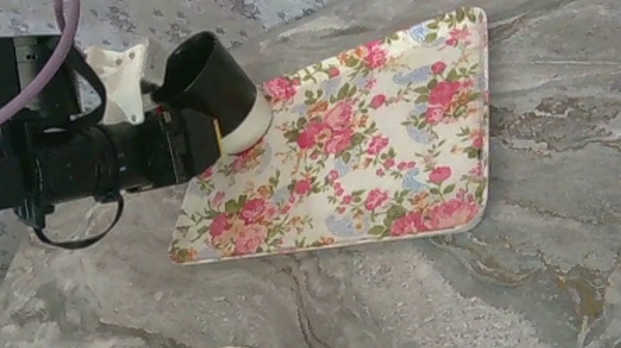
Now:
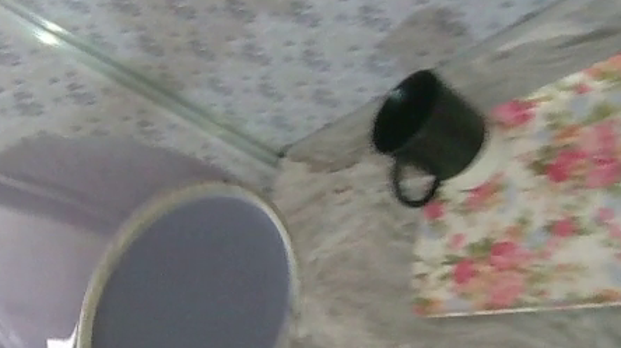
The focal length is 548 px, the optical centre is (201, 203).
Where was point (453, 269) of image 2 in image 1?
[211, 222]
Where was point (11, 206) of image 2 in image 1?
out of view
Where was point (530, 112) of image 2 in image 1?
[293, 89]
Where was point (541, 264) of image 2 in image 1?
[281, 218]
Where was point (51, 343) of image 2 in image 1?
out of view
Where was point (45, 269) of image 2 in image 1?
out of view
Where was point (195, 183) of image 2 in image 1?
moved
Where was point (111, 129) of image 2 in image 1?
out of view
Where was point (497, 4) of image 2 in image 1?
out of view
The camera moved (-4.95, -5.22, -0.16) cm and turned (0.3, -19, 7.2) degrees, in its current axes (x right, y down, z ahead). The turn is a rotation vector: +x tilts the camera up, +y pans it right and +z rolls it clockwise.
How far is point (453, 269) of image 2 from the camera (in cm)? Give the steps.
Same point in image 1: (211, 222)
Lens distortion: small
With the camera's turn undone = (211, 222) rotated by (-0.3, 19, -7.2) degrees = (403, 213)
Disparity in y = 213 − 269 = -56 px
Pixels from centre = 213 − 203 = 10 px
Depth = (focal length × move down − pixels from centre × move ahead) / disparity = (548 × (-5.22) − 10 × (-0.16)) / (-56) = (-2860.56 − (-1.6)) / (-56) = -2858.96 / (-56) = 51.1 cm
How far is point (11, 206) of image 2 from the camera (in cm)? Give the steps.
Same point in image 1: out of view, so can't triangulate
Estimated depth ≈ 14.6 cm
